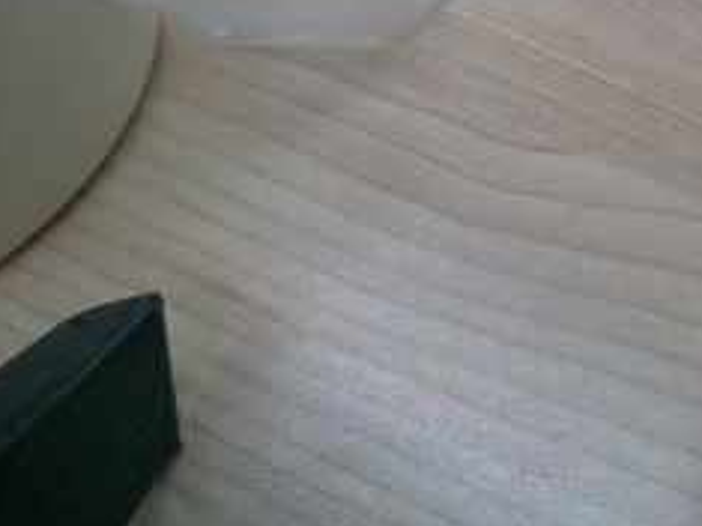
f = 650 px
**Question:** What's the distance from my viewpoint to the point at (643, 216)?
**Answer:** Roughly 11.3 cm

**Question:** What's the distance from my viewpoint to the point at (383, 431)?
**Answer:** Roughly 10.3 cm

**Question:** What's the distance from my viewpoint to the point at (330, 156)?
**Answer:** Roughly 12.6 cm

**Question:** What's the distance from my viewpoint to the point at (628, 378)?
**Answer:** Roughly 10.1 cm

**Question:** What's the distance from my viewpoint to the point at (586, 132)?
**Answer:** Roughly 12.2 cm

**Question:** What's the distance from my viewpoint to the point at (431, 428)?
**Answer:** Roughly 10.2 cm

